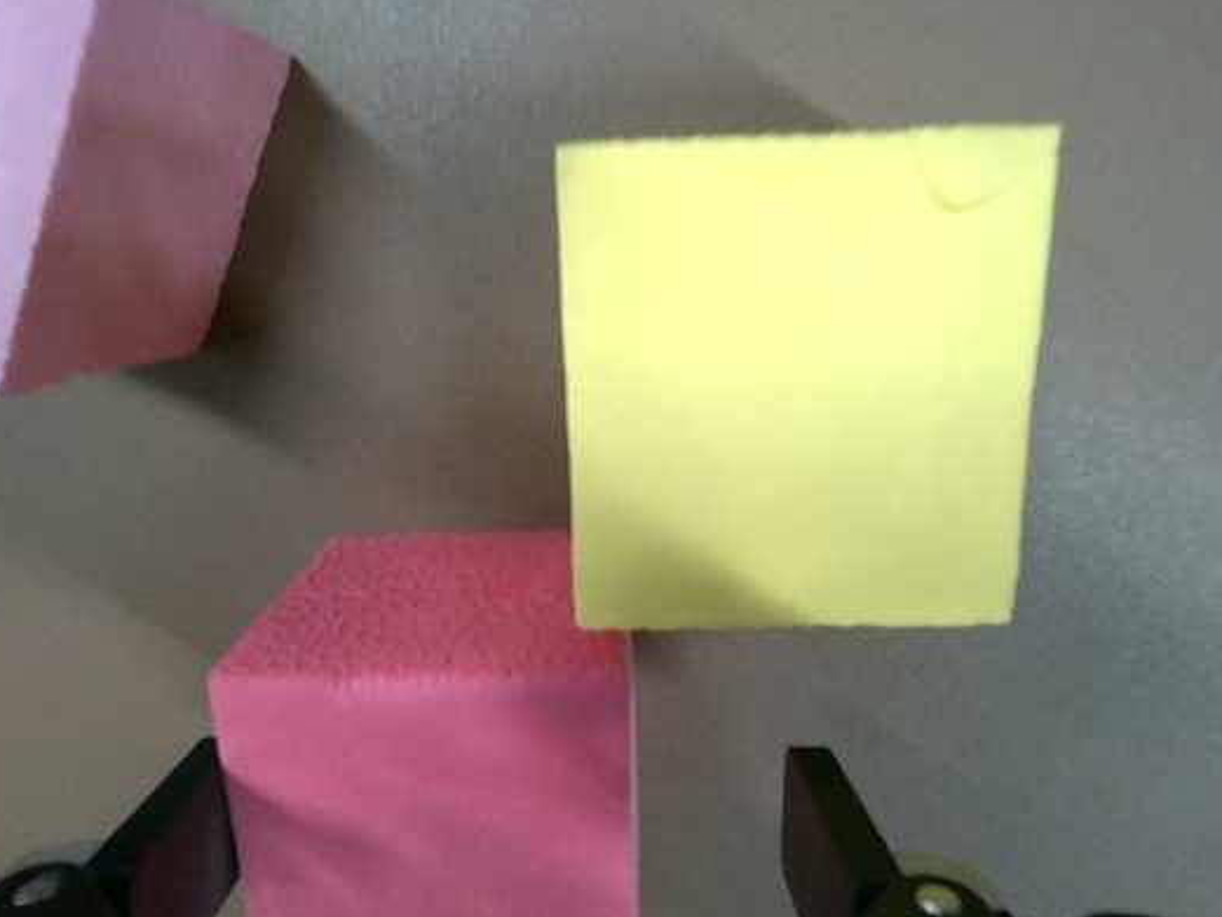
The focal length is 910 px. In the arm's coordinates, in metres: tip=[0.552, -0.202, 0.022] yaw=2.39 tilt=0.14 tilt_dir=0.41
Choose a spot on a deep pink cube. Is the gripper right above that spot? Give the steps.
Deep pink cube: pixel (439, 793)
Going straight down, the gripper lands at: (517, 792)
Gap right in the image ≈ -0.008 m
Gap up in the image ≈ 0.017 m
Image right, in the arm's axes = (cos(yaw), sin(yaw)) = (cos(2.39), sin(2.39)) = (-0.731, 0.683)
Image up, in the arm's axes = (-sin(yaw), cos(yaw)) = (-0.683, -0.731)
Move = gap right × image right + gap up × image up = -0.008 × (-0.731, 0.683) + 0.017 × (-0.683, -0.731) = (-0.006, -0.018) m
Target = tip + move = (0.552, -0.202) + (-0.006, -0.018) = (0.546, -0.220) m
Distance to move = √((-0.006)² + (-0.018)²) = 0.019 m
Lined up (within 0.02 m)? 0.019 < 0.02, so yes
